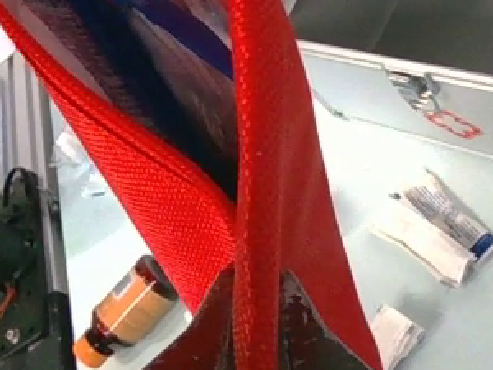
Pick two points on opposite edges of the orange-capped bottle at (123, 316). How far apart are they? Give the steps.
Real size ≈ 4.4 cm
Edges: (103, 298), (145, 335)
Size in the image = √((145 − 103)² + (335 − 298)²) = 56 px
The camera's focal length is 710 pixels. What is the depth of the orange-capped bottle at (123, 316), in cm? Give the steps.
Depth = focal length × real size / size in the image = 710 × 4.4 / 56 = 55.8 cm
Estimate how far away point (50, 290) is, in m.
0.667
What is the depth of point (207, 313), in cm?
11.4
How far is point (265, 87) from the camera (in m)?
0.112
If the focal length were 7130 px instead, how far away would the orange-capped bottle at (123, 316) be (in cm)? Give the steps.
Depth = focal length × real size / size in the image = 7130 × 4.4 / 56 = 560.2 cm
